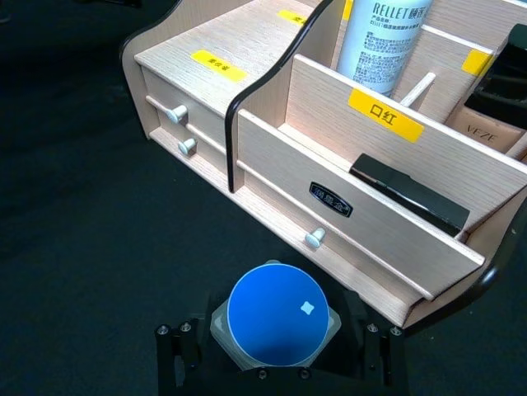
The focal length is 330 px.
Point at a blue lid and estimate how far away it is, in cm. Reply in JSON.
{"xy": [277, 308], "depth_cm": 17.1}
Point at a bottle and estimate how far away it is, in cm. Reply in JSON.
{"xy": [383, 29], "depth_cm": 18.5}
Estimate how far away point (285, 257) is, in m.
0.25
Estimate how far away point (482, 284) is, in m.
0.14
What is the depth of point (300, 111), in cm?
24.8
